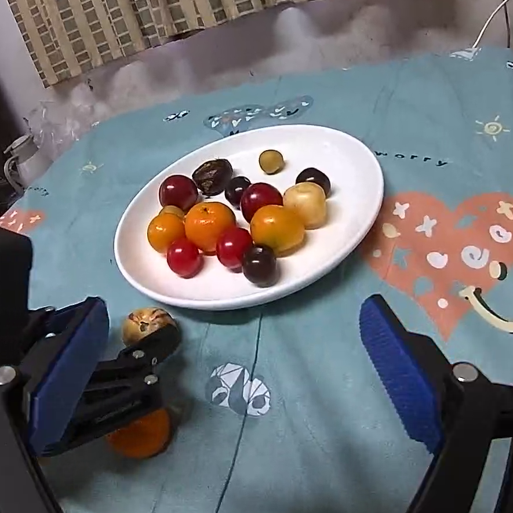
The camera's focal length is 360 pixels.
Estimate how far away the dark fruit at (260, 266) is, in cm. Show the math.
True size ≈ 2.6 cm
Opposite edges: (242, 266), (277, 266)
Size in the image = 277 - 242 = 35 px
Depth = focal length · true size / size in the image = 360 · 2.6 / 35 = 26.7 cm
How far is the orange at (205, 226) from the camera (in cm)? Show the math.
True size ≈ 4.2 cm
Opposite edges: (193, 243), (222, 203)
Size in the image = √((222 - 193)² + (243 - 203)²) = 49 px
Depth = focal length · true size / size in the image = 360 · 4.2 / 49 = 30.9 cm
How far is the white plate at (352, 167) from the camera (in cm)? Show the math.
True size ≈ 24.4 cm
Opposite edges: (120, 270), (379, 167)
Size in the image = √((379 - 120)² + (270 - 167)²) = 279 px
Depth = focal length · true size / size in the image = 360 · 24.4 / 279 = 31.5 cm
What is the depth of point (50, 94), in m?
1.355
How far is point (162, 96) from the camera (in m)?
1.243
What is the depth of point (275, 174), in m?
0.385
